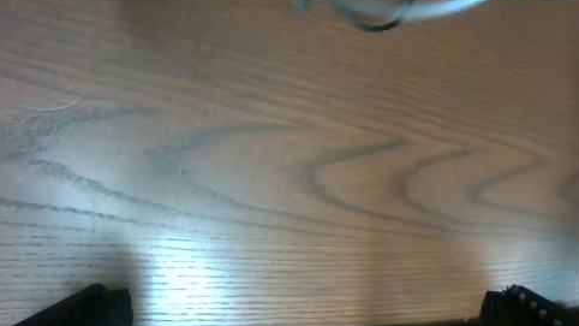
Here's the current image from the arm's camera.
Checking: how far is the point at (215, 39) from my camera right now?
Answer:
27.9 centimetres
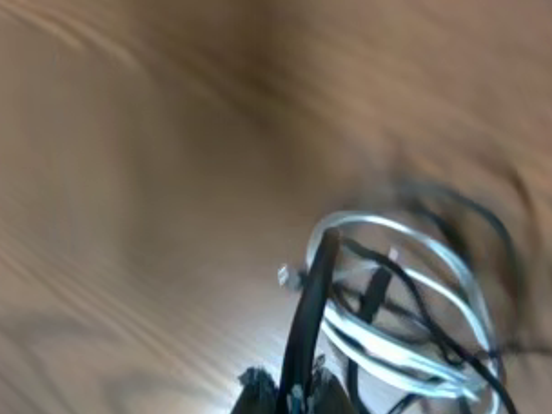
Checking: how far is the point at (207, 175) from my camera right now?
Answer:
40.9 centimetres
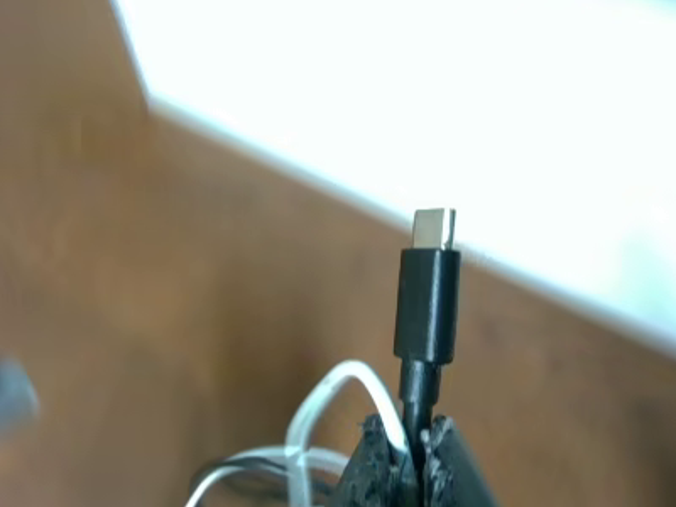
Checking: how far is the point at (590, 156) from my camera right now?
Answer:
53.0 centimetres
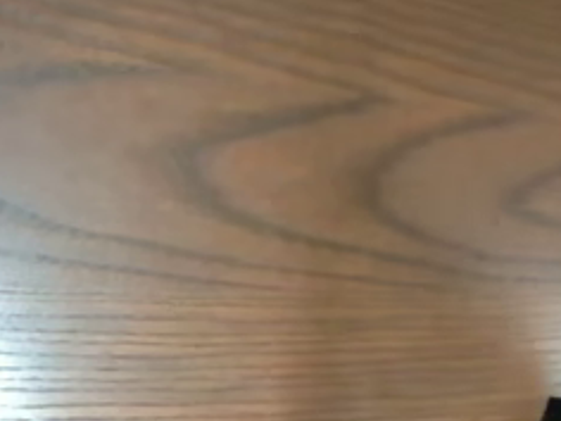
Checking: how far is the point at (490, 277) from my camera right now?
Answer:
43.6 centimetres
